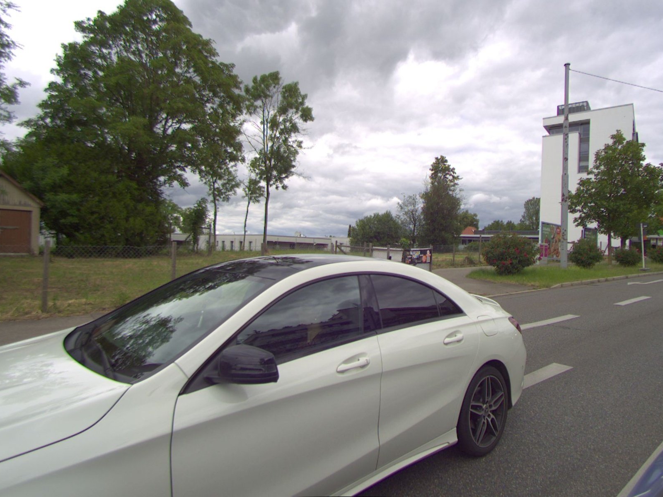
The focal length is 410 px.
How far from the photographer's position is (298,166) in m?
35.3

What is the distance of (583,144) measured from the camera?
69993 mm

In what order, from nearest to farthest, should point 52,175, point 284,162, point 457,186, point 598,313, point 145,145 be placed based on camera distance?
point 598,313 < point 52,175 < point 145,145 < point 284,162 < point 457,186

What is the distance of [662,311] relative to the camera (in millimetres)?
9414

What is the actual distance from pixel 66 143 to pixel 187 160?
7414 millimetres

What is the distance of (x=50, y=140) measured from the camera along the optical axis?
72.3ft

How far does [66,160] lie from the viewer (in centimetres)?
2101

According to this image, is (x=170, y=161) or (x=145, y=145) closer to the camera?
(x=145, y=145)

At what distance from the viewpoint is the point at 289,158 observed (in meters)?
31.7

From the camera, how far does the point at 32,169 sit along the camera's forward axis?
66.5 feet

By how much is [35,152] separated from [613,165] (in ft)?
110

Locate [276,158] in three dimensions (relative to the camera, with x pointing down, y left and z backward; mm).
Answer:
(-6901, 4369, -33081)

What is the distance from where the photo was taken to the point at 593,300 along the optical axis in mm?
11206

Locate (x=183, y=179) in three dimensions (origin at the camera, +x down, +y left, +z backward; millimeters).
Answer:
(-3868, 8513, -24173)

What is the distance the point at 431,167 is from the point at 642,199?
3883cm

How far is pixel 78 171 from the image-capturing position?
21.1 meters

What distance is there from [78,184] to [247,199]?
2082 centimetres

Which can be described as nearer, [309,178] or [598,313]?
[598,313]

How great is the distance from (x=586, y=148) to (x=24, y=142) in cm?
7809

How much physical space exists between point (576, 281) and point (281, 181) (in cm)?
2168

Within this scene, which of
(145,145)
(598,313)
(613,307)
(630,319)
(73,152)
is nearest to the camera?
(630,319)

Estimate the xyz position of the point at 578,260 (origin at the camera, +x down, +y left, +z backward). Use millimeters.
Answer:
(699, -14482, -23479)
